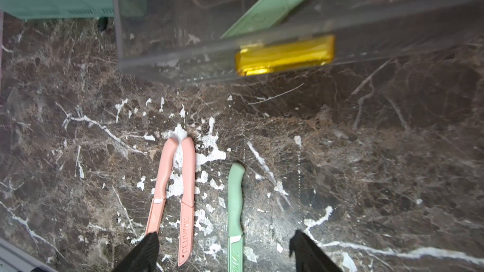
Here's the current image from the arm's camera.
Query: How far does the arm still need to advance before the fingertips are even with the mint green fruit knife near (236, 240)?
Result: about 92 mm
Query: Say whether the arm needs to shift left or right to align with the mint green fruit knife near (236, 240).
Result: right
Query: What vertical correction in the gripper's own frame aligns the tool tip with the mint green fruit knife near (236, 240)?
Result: 122 mm down
